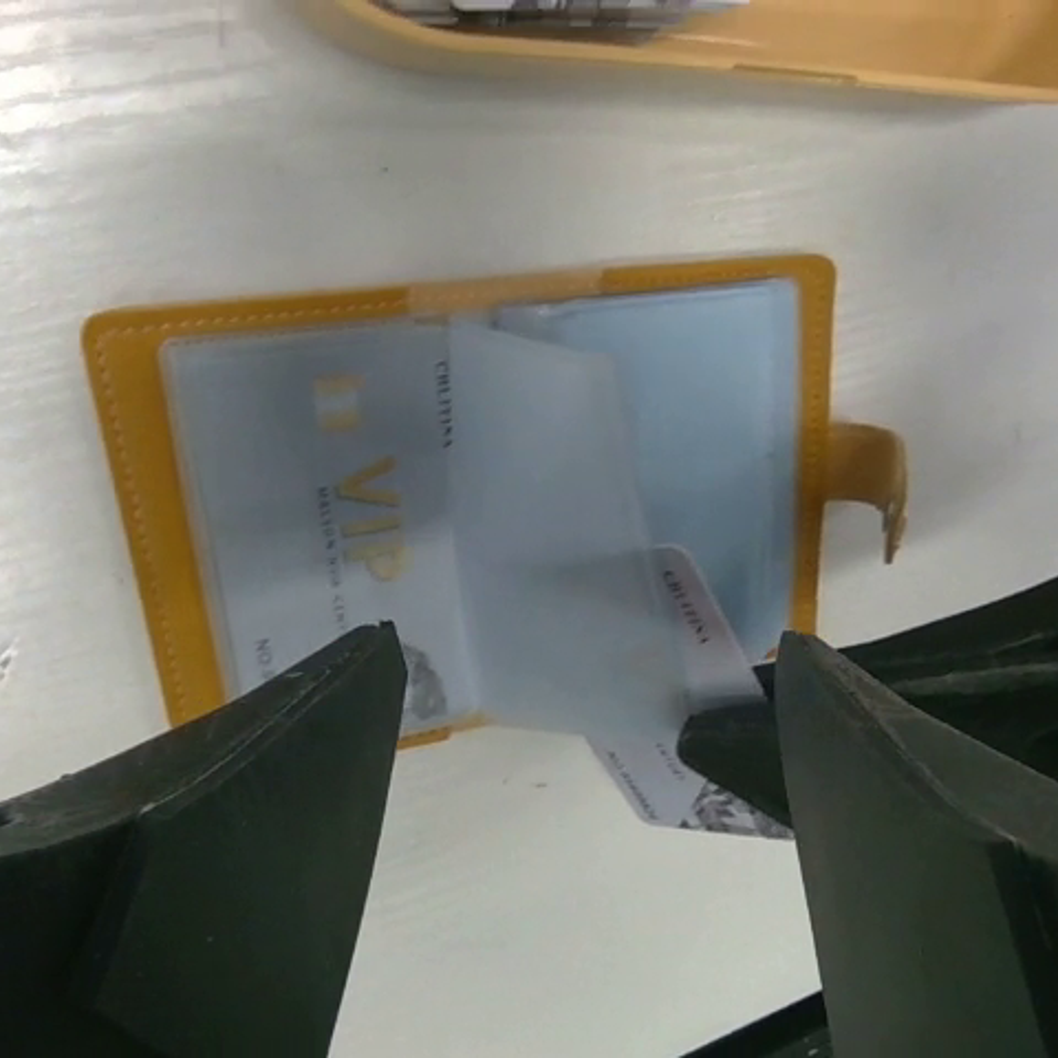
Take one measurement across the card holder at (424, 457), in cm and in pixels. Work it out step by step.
True span ~ 17.9 cm
Edges: (130, 544), (903, 478)
Apparent span = sqrt((903 - 130)**2 + (544 - 478)**2) = 776 px
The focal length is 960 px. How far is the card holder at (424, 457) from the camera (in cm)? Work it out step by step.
Distance from the camera = focal length * true span / apparent span = 960 * 17.9 / 776 = 22.1 cm
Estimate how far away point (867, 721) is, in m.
0.10
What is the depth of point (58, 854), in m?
0.06
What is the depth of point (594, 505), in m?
0.20
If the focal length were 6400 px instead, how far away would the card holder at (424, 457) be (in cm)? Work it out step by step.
Distance from the camera = focal length * true span / apparent span = 6400 * 17.9 / 776 = 147.6 cm
